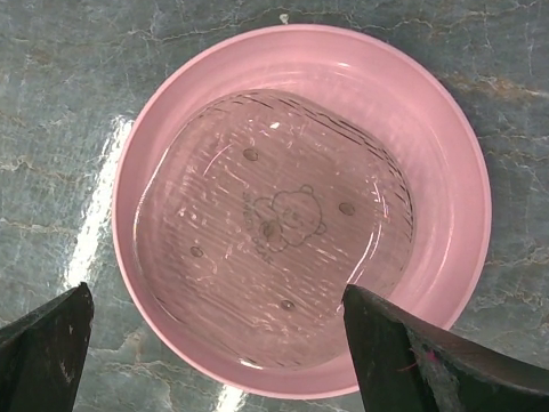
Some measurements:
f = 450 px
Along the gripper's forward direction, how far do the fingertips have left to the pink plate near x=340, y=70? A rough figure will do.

14 cm

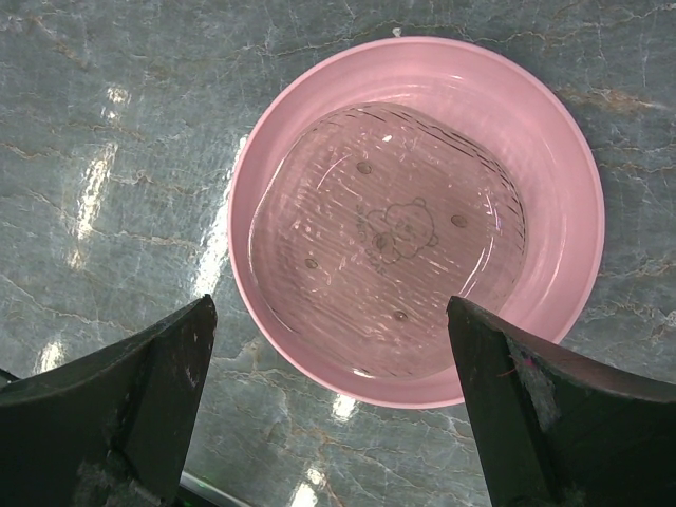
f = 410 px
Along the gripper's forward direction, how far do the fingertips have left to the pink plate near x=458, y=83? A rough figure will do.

13 cm

